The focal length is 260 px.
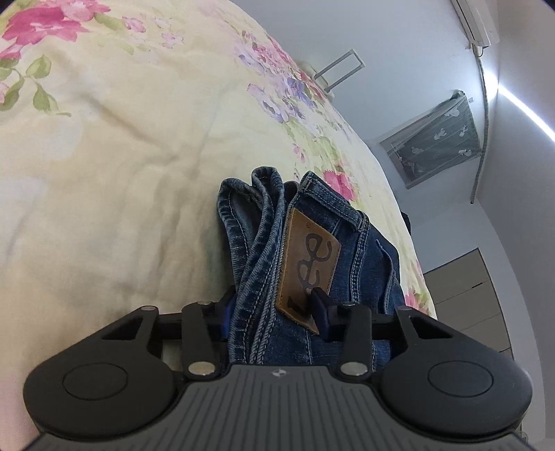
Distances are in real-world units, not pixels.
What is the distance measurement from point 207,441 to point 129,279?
91mm

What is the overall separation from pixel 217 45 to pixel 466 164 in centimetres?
319.7

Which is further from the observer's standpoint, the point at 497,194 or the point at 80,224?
the point at 497,194

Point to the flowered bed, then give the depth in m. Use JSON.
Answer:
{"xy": [104, 173], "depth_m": 0.114}

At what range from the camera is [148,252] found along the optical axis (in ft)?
0.396

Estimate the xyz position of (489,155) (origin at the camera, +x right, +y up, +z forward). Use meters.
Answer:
(2.528, 0.910, 2.213)

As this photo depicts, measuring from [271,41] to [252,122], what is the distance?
535 mm

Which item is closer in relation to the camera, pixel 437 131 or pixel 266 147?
pixel 266 147

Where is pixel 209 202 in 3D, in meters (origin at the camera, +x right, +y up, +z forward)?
(-0.047, 0.020, 0.172)

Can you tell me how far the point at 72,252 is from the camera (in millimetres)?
87

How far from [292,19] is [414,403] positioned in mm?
1969

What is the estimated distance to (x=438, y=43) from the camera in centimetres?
137.1

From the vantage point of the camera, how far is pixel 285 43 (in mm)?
1477

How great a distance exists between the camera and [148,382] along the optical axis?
0.166 feet

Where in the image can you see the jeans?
[305,250]

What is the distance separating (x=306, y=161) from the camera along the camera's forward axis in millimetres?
347

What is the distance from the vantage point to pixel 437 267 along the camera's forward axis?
2.881 metres

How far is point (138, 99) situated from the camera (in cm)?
14.9

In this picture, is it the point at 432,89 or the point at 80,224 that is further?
the point at 432,89
